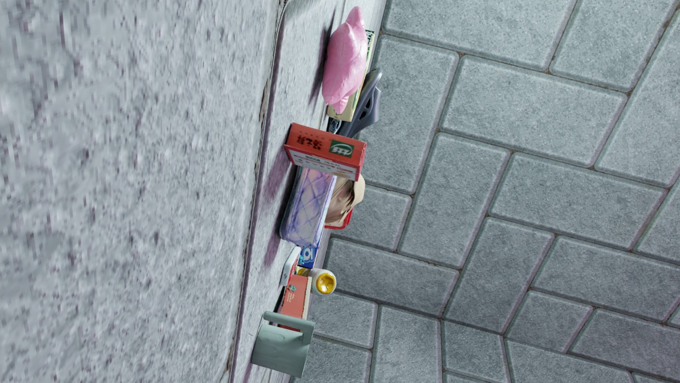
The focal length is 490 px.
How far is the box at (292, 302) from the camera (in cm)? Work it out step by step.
Edges: (301, 275), (288, 329)
True span ≈ 13.1 cm
Apparent span = sqrt((301 - 288)^2 + (329 - 275)^2) = 56 px
Depth = focal length * true span / apparent span = 490 * 13.1 / 56 = 114.6 cm
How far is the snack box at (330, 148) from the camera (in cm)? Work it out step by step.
Edges: (285, 141), (363, 162)
True span ≈ 12.0 cm
Apparent span = sqrt((363 - 285)^2 + (162 - 141)^2) = 81 px
Depth = focal length * true span / apparent span = 490 * 12.0 / 81 = 72.6 cm
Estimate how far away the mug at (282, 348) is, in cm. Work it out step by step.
Edges: (289, 316), (275, 370)
True span ≈ 11.0 cm
Apparent span = sqrt((289 - 275)^2 + (370 - 316)^2) = 56 px
Depth = focal length * true span / apparent span = 490 * 11.0 / 56 = 96.2 cm
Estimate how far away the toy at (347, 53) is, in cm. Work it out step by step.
Edges: (356, 6), (339, 113)
True span ≈ 19.2 cm
Apparent span = sqrt((356 - 339)^2 + (113 - 6)^2) = 108 px
Depth = focal length * true span / apparent span = 490 * 19.2 / 108 = 87.1 cm
